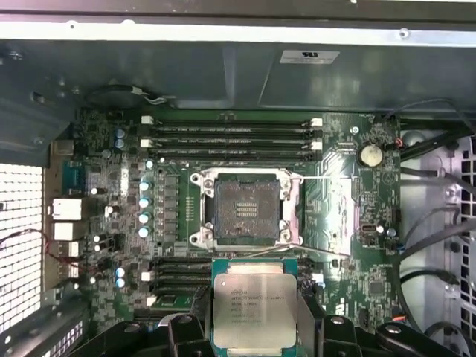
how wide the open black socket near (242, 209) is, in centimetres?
6.9 cm
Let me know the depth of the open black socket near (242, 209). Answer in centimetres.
26.8 cm
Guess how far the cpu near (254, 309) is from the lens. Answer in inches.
5.9 in
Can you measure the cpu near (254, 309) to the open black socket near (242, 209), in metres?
0.124 m
